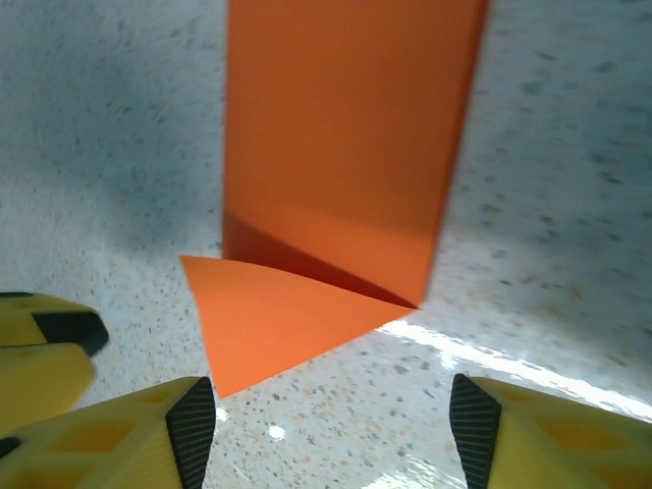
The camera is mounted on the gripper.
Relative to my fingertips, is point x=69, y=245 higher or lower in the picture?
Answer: Higher
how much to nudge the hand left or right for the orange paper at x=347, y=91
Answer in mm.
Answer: 5mm to the right
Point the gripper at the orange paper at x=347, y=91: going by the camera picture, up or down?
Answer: Up
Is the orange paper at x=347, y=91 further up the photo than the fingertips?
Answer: Yes
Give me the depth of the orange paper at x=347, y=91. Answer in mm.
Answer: 127mm
